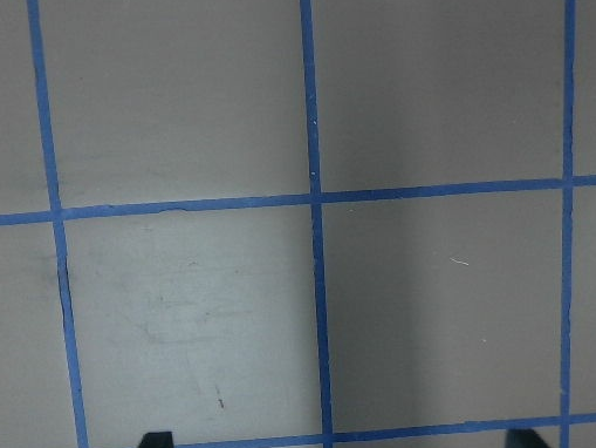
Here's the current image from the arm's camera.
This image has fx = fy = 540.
How far into the scene is point (x=484, y=214), counting from the camera (meters)?
The z-distance from the camera to point (x=484, y=214) is 0.522 metres.

please estimate depth for point (x=249, y=32)
Use meters.
The distance between the lens and point (x=249, y=32) is 0.497 metres.

What's the distance from my viewpoint to point (x=157, y=406) (meters)?
The z-distance from the camera to point (x=157, y=406) is 0.523 metres.

depth of point (x=399, y=319)
Use meters.
The camera is separated from point (x=399, y=319) by 0.527 metres.

